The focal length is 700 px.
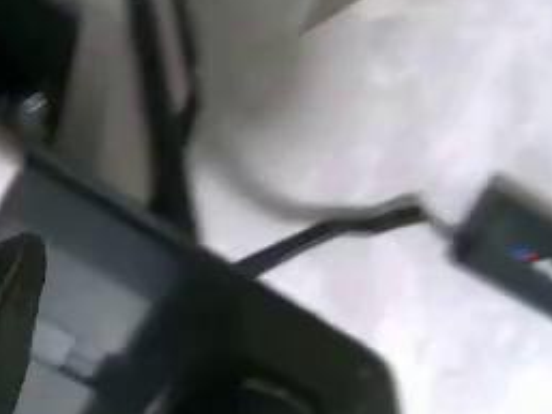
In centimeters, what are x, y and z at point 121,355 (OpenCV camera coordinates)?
(-7.7, 7.4, 34.4)

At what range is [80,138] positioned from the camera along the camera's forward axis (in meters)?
0.561

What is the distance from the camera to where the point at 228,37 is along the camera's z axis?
0.770m

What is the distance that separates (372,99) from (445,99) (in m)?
0.082

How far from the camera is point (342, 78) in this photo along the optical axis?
2.581 feet

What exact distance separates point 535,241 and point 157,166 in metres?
0.452

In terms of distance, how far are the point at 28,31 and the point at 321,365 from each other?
13.47 inches

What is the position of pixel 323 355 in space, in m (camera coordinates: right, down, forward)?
(0.023, 0.073, 0.341)

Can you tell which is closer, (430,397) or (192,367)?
(192,367)

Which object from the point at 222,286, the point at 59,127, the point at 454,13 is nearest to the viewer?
the point at 222,286

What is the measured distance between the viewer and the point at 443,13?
78.5 cm

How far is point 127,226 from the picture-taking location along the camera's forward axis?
0.335m

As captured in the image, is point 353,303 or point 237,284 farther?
point 353,303

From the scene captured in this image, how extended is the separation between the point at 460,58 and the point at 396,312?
11.68 inches

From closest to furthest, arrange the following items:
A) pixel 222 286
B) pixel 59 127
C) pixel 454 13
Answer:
pixel 222 286 → pixel 59 127 → pixel 454 13

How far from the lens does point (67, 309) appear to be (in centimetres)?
34.0

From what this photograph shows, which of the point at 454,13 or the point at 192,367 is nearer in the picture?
the point at 192,367

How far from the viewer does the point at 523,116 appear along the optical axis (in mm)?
809

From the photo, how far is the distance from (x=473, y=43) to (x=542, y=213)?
202mm

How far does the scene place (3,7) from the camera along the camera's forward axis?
0.518m

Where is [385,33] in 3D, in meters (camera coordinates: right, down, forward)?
(0.117, -0.186, 0.781)

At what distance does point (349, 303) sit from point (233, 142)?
0.764ft

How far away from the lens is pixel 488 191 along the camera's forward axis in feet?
2.699
